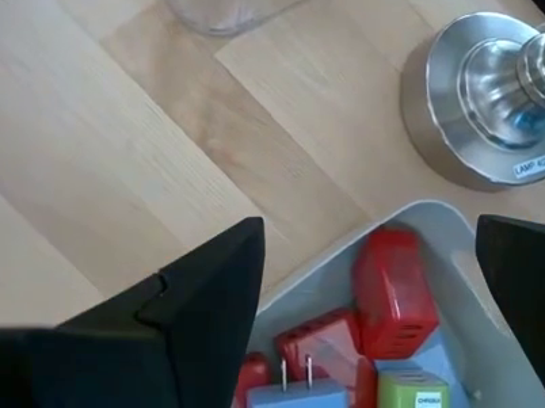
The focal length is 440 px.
Input: In this image, is the green charger less than 25 centimetres from the tips of the fingers? Answer yes or no.
Output: yes
